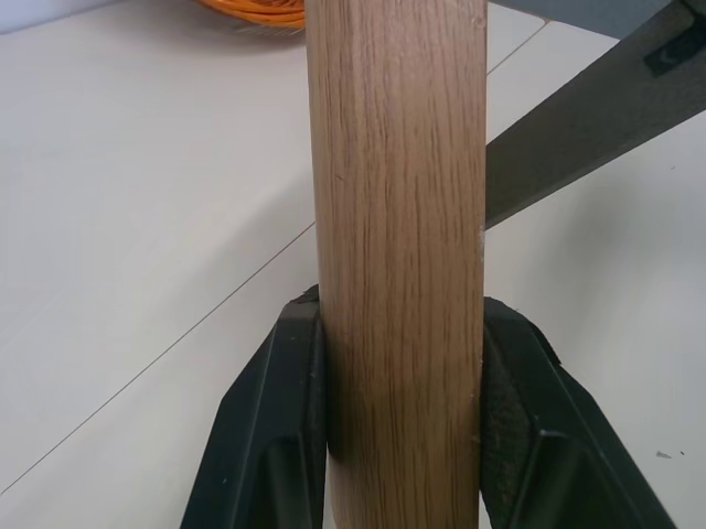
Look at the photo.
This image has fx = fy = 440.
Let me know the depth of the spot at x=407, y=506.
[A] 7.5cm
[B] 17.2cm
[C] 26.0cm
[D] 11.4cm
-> A
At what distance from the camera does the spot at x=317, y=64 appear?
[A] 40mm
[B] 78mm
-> B
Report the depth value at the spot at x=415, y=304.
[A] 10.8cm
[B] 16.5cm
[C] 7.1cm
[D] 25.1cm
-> C
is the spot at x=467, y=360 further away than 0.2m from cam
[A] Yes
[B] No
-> B
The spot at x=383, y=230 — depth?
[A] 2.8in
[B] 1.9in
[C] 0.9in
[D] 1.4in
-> A
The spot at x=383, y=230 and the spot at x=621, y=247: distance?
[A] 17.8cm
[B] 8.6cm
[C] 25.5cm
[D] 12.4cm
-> C
